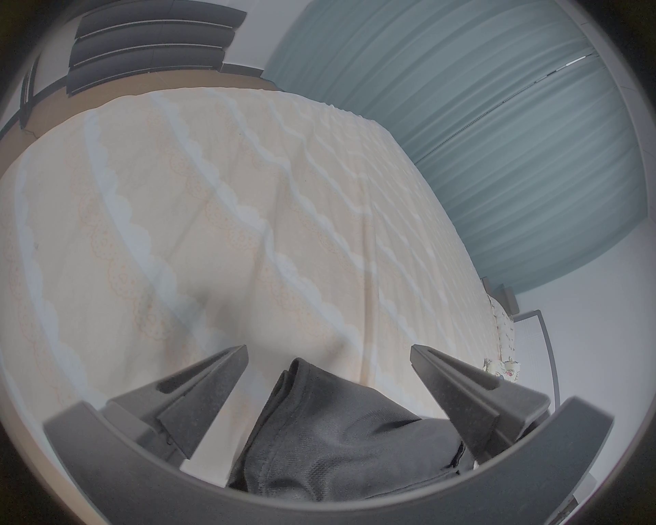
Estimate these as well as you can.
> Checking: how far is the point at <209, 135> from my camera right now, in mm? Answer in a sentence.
The camera is separated from the point at <209, 135> by 130 mm.
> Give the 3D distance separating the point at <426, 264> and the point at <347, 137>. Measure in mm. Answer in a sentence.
Going straight from the point at <426, 264> to the point at <347, 137> covers 339 mm.
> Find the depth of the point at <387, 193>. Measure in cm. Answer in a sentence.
The camera is separated from the point at <387, 193> by 36.3 cm.
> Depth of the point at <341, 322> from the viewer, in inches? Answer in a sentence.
Measured from the camera, the point at <341, 322> is 6.0 in away.
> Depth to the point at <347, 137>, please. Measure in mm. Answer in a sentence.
The depth of the point at <347, 137> is 366 mm.
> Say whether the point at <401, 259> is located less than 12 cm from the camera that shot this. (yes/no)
no
